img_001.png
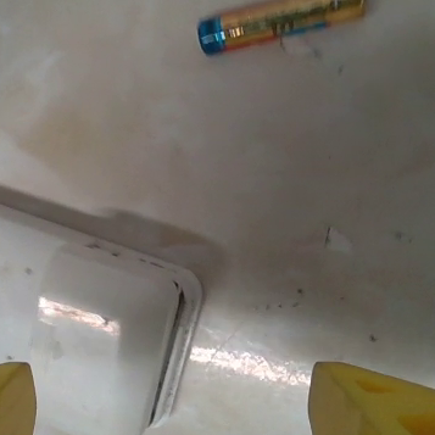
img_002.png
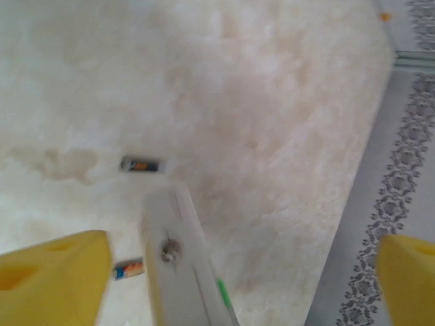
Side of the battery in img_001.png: right.
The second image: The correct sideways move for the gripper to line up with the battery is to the left.
